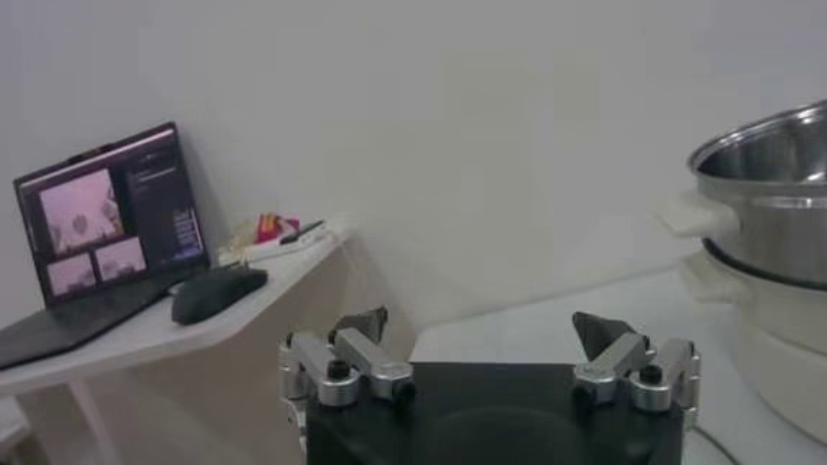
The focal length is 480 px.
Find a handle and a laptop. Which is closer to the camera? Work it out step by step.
Handle: pixel (693, 215), depth ≈ 37.9 cm
Laptop: pixel (107, 205), depth ≈ 80.8 cm
Depths: 37.9 < 80.8
Closer: handle
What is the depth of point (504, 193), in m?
0.738
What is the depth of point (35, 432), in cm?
92.4
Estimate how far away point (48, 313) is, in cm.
79.1
